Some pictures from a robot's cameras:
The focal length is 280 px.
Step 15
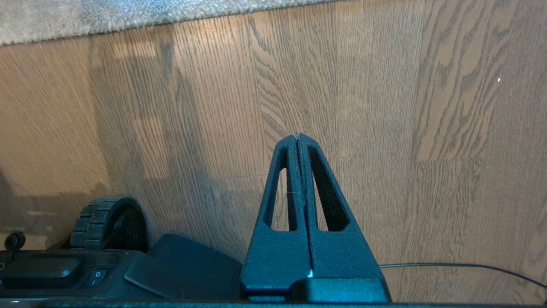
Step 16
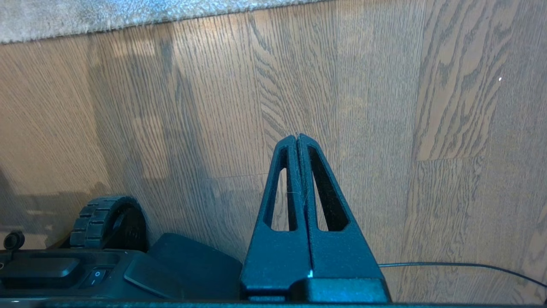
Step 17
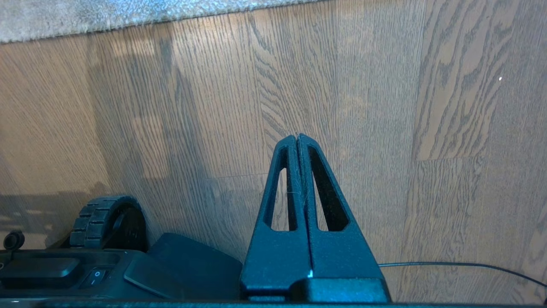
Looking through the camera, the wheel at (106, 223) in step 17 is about 44.7cm away.
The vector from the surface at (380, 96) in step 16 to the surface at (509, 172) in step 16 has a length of 28.5cm.
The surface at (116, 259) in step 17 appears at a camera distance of 36.6cm.
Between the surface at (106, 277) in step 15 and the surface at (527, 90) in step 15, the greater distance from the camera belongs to the surface at (527, 90) in step 15.
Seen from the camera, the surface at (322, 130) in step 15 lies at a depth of 46.7cm.
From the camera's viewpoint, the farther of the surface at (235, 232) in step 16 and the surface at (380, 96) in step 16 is the surface at (235, 232) in step 16.
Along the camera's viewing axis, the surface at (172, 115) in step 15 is 47.1cm out.
